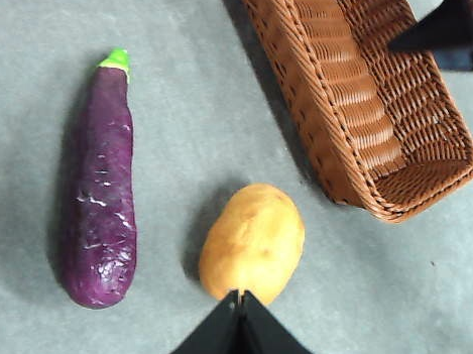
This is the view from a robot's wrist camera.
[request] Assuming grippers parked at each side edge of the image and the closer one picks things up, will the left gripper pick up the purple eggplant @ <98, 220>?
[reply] yes
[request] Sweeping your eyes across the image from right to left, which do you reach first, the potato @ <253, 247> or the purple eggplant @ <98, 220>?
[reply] the potato
